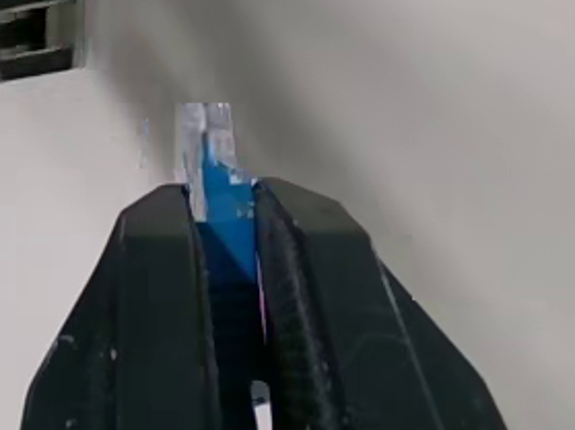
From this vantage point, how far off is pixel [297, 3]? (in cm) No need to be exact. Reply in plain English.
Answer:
Measured from the camera, pixel [297, 3] is 25 cm away.
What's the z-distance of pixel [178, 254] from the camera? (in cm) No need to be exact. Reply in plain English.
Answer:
From the viewpoint of this photo, pixel [178, 254] is 8 cm away.
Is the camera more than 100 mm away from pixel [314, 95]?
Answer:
Yes
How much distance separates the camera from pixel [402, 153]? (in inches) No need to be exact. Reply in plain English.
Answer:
Pixel [402, 153] sits 9 in from the camera.
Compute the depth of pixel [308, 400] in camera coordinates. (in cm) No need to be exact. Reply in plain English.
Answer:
In camera coordinates, pixel [308, 400] has a depth of 7 cm.
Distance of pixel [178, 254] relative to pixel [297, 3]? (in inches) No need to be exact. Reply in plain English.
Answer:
The 3D distance between pixel [297, 3] and pixel [178, 254] comes to 7 in.
